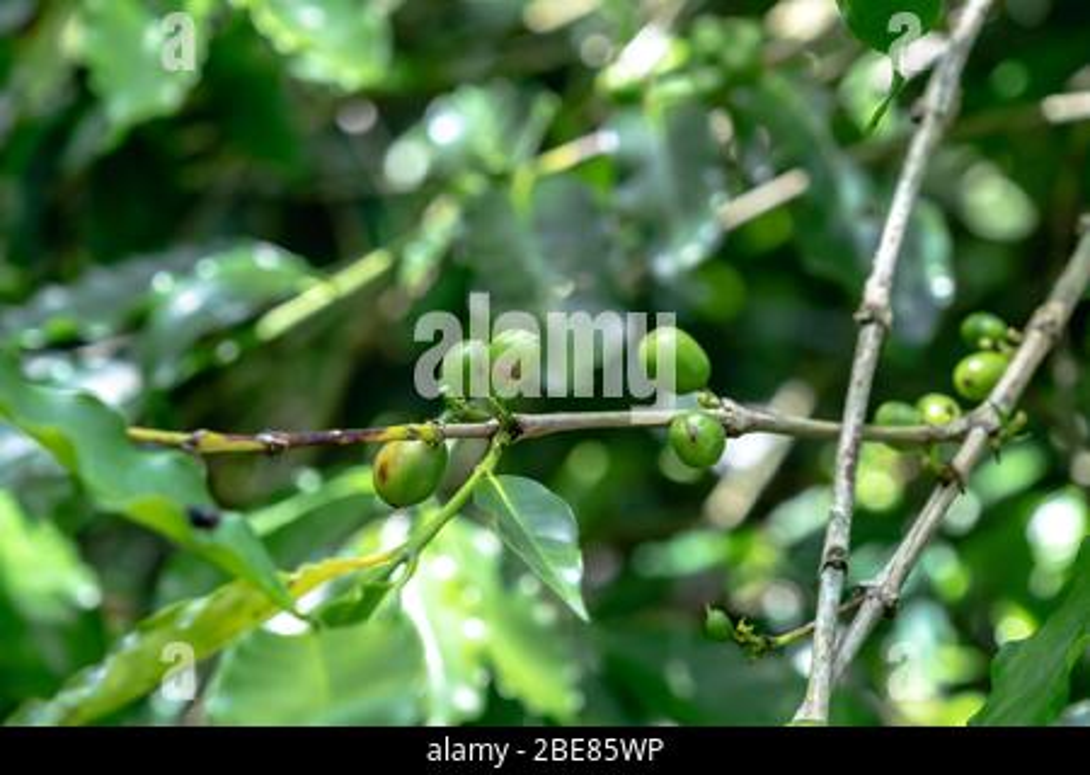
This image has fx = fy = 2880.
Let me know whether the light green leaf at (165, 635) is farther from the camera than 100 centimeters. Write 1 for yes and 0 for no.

0

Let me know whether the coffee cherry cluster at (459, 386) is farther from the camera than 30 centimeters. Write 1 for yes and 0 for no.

1

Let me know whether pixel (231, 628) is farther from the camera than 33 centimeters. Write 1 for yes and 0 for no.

1

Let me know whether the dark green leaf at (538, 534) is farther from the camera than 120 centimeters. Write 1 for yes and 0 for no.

0

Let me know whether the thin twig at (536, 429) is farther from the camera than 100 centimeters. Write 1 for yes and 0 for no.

0

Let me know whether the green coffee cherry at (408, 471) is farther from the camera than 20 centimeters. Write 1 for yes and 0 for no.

1

